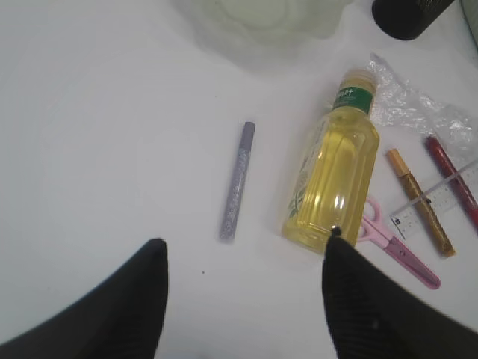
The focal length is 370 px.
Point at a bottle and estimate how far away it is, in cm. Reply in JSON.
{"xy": [331, 191], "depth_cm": 33.0}
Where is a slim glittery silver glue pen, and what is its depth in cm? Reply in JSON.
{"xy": [234, 197], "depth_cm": 35.3}
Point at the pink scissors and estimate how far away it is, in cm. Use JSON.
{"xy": [377, 232], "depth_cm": 38.0}
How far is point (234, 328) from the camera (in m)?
0.324
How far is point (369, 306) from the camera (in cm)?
8.3
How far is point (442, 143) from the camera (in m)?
0.446
